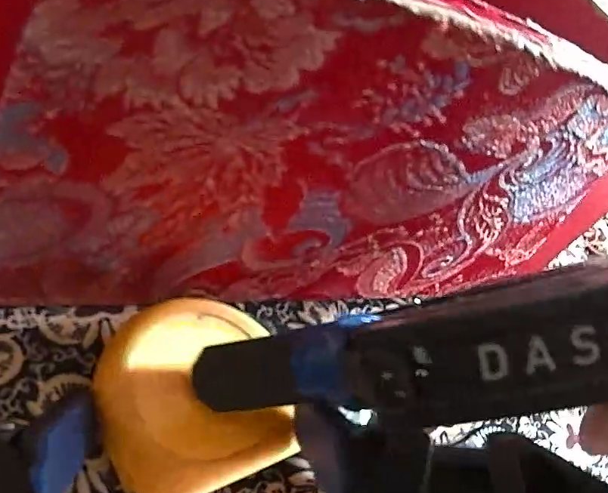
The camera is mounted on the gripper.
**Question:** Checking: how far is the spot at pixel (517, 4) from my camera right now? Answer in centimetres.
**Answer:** Roughly 26 centimetres from the viewpoint.

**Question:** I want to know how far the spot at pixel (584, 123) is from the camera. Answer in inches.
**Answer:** 6 inches from the camera.

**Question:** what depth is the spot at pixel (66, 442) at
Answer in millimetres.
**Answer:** Roughly 103 millimetres from the viewpoint.

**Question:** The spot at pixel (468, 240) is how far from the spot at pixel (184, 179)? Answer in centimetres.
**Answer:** 12 centimetres or so.

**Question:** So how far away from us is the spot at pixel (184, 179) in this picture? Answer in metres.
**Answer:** Depth: 0.13 metres.

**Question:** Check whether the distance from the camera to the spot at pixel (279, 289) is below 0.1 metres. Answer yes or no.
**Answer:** No

